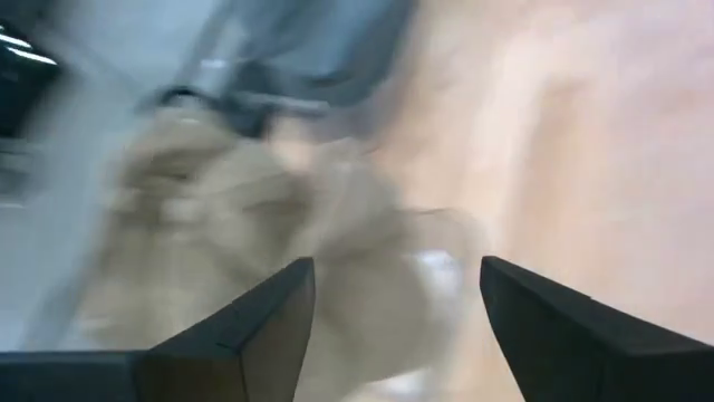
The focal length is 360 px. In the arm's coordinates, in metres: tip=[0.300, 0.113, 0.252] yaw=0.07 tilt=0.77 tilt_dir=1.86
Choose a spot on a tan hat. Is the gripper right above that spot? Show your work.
Tan hat: at (224, 225)
Spot straight below the gripper: (429, 329)
Error right in the picture ≈ -0.114 m
Error up in the picture ≈ 0.052 m
Picture right, in the arm's axes = (cos(yaw), sin(yaw)) = (cos(0.07), sin(0.07)) = (0.998, 0.070)
Picture up, in the arm's axes = (-sin(yaw), cos(yaw)) = (-0.070, 0.998)
Move = error right × picture right + error up × picture up = -0.114 × (0.998, 0.070) + 0.052 × (-0.070, 0.998) = (-0.117, 0.044) m
Target = tip + move = (0.300, 0.113) + (-0.117, 0.044) = (0.183, 0.157) m
Length of the move = √((-0.117)² + 0.044²) = 0.125 m
Lined up (within 0.02 m)? 0.125 ≥ 0.02, so no
